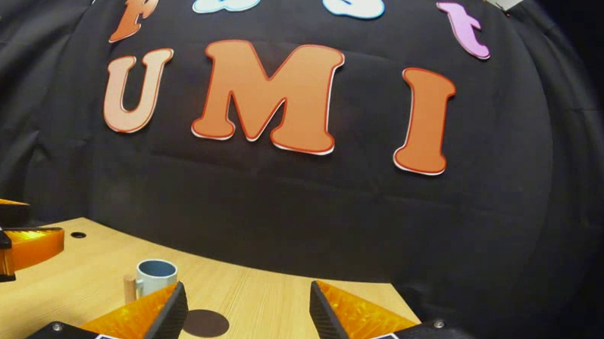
(1) Tell me the distance from the viewpoint to pixel (236, 314). I need it in meters.
Solution: 0.374 m
(2) Tell me the distance from the viewpoint to pixel (389, 188). I need it in meters.
Solution: 0.560 m
(3) Tell me the distance from the viewpoint to pixel (220, 94). I need it in meters.
Solution: 0.557 m
(4) Tell me the distance from the viewpoint to pixel (260, 247). I need it in meters.
Solution: 0.604 m
(5) Tell me the distance from the viewpoint to pixel (136, 218). I need it in meters.
Solution: 0.612 m
(6) Tell me the distance from the viewpoint to pixel (223, 206). I need it in meters.
Solution: 0.595 m
